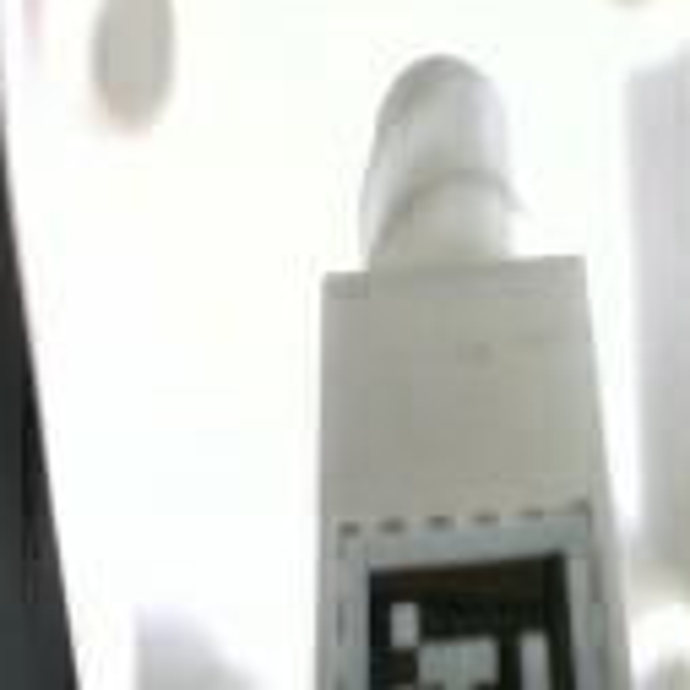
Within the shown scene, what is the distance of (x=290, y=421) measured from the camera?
22.5 centimetres

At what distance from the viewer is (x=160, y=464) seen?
22.6 cm

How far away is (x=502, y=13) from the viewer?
21.6 centimetres

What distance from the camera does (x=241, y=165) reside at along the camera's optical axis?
220 millimetres

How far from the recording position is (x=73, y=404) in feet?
0.739

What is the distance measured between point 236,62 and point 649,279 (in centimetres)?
11.0

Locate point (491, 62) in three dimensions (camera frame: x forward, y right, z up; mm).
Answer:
(217, 37, 40)

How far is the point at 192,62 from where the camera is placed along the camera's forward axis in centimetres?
21.8

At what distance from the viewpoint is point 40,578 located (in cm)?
22.9

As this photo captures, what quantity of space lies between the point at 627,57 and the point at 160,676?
0.499ft

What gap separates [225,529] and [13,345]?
0.190 feet

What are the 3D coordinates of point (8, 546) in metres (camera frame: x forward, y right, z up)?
(0.228, -0.086, -0.029)

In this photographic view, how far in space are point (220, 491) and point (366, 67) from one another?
0.236 ft

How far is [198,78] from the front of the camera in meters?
0.218

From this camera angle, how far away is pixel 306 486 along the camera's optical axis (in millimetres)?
226

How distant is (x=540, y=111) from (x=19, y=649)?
0.156 meters

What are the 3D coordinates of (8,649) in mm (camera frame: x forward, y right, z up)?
(231, -87, -45)
